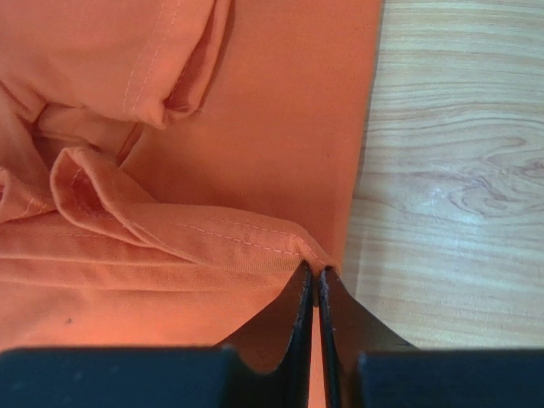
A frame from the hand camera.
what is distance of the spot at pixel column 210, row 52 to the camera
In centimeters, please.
Around 17.5 centimeters.

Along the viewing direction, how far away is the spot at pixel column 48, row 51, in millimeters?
The depth is 184 millimeters.

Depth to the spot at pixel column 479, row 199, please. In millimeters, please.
The depth is 173 millimeters.

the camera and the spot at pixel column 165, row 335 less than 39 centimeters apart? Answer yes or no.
yes

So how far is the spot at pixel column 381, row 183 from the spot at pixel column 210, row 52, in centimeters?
approx 8.7 centimeters

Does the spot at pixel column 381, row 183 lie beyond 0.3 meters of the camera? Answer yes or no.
no

